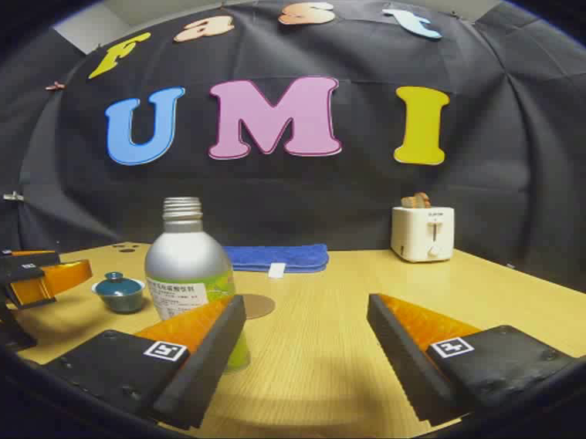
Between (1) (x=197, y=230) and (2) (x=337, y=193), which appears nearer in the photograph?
(1) (x=197, y=230)

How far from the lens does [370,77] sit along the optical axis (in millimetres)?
570

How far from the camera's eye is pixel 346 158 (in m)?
0.642

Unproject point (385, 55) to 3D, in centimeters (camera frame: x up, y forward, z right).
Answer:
(56.3, 54.4, 27.5)

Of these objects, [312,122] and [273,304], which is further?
[312,122]

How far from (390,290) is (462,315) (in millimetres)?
152

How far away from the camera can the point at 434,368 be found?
61 mm

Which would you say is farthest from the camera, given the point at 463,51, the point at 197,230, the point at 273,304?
the point at 463,51

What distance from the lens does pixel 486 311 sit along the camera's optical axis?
0.820ft

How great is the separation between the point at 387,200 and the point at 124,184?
31.64 inches

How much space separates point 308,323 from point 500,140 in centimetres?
82.0

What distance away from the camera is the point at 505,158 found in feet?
1.805

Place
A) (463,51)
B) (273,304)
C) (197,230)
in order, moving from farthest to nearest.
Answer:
(463,51) → (273,304) → (197,230)

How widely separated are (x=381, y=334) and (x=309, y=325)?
0.681ft

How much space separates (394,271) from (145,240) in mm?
735

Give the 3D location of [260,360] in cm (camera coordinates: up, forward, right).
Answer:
(-16.9, 21.7, -3.6)

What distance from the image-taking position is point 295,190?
2.210 ft

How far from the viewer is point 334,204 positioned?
680mm

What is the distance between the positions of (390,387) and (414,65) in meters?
0.856

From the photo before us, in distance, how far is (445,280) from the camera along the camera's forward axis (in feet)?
1.327

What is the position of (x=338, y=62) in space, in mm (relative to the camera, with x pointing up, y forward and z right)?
(515, 567, 127)

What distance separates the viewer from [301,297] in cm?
40.1

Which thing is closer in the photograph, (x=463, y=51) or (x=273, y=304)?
(x=273, y=304)
